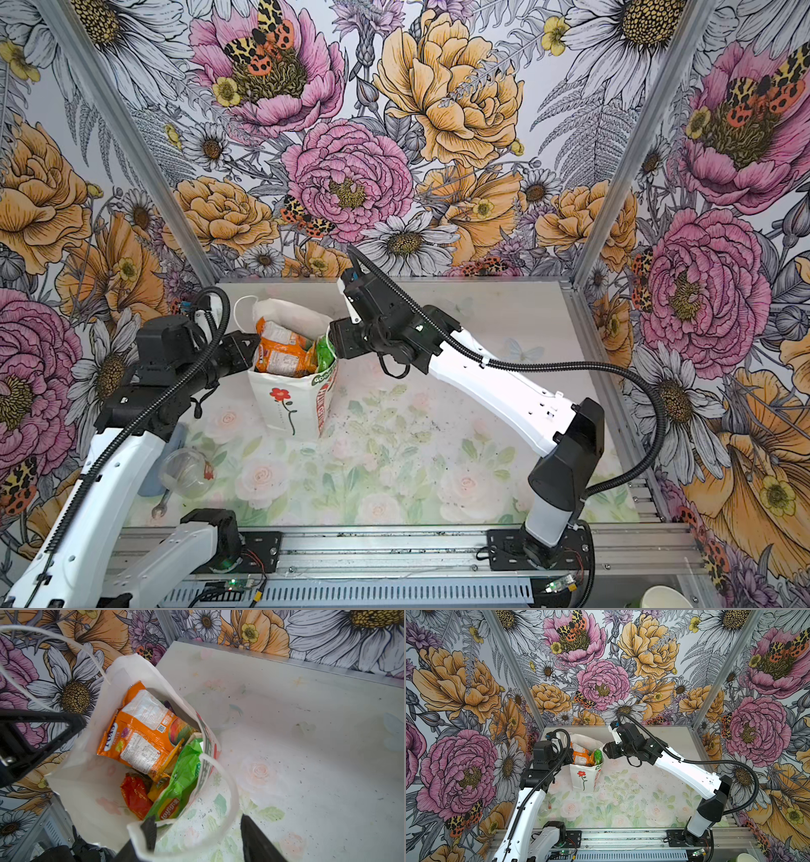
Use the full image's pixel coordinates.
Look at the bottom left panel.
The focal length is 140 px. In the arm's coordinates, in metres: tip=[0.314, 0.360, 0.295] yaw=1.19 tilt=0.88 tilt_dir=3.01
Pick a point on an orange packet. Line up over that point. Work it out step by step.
Orange packet: at (140, 741)
Going straight down, the gripper lands at: (229, 809)
Gap right in the image: about -0.124 m
Gap up in the image: about 0.105 m
Image right, in the arm's axes = (cos(yaw), sin(yaw)) = (cos(1.19), sin(1.19)) = (0.372, 0.928)
Image up, in the arm's axes = (-sin(yaw), cos(yaw)) = (-0.928, 0.372)
Move = gap right * image right + gap up * image up = -0.124 * (0.372, 0.928) + 0.105 * (-0.928, 0.372) = (-0.144, -0.076) m
Target = tip + move = (0.314, 0.360) + (-0.144, -0.076) = (0.170, 0.284) m
Length of the move = sqrt((-0.144)^2 + (-0.076)^2) = 0.163 m
Lined up already (within 0.02 m)? 0.163 >= 0.02, so no
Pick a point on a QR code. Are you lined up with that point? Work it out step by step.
QR code: at (161, 727)
Going straight down, the gripper lands at: (229, 809)
Gap right in the image: about -0.088 m
Gap up in the image: about 0.122 m
Image right, in the arm's axes = (cos(yaw), sin(yaw)) = (cos(1.19), sin(1.19)) = (0.372, 0.928)
Image up, in the arm's axes = (-sin(yaw), cos(yaw)) = (-0.928, 0.372)
Move = gap right * image right + gap up * image up = -0.088 * (0.372, 0.928) + 0.122 * (-0.928, 0.372) = (-0.146, -0.036) m
Target = tip + move = (0.314, 0.360) + (-0.146, -0.036) = (0.168, 0.324) m
Length of the move = sqrt((-0.146)^2 + (-0.036)^2) = 0.150 m
Lined up (within 0.02 m)? 0.150 >= 0.02, so no
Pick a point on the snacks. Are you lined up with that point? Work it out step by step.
Snacks: at (153, 758)
Going straight down, the gripper lands at: (229, 809)
Gap right in the image: about -0.103 m
Gap up in the image: about 0.077 m
Image right, in the arm's axes = (cos(yaw), sin(yaw)) = (cos(1.19), sin(1.19)) = (0.372, 0.928)
Image up, in the arm's axes = (-sin(yaw), cos(yaw)) = (-0.928, 0.372)
Move = gap right * image right + gap up * image up = -0.103 * (0.372, 0.928) + 0.077 * (-0.928, 0.372) = (-0.110, -0.067) m
Target = tip + move = (0.314, 0.360) + (-0.110, -0.067) = (0.204, 0.293) m
Length of the move = sqrt((-0.110)^2 + (-0.067)^2) = 0.129 m
Lined up (within 0.02 m)? 0.129 >= 0.02, so no
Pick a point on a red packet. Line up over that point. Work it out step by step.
Red packet: at (135, 795)
Going straight down, the gripper lands at: (229, 809)
Gap right in the image: about -0.140 m
Gap up in the image: about 0.025 m
Image right, in the arm's axes = (cos(yaw), sin(yaw)) = (cos(1.19), sin(1.19)) = (0.372, 0.928)
Image up, in the arm's axes = (-sin(yaw), cos(yaw)) = (-0.928, 0.372)
Move = gap right * image right + gap up * image up = -0.140 * (0.372, 0.928) + 0.025 * (-0.928, 0.372) = (-0.075, -0.121) m
Target = tip + move = (0.314, 0.360) + (-0.075, -0.121) = (0.239, 0.239) m
Length of the move = sqrt((-0.075)^2 + (-0.121)^2) = 0.142 m
Lined up already (within 0.02 m)? 0.142 >= 0.02, so no
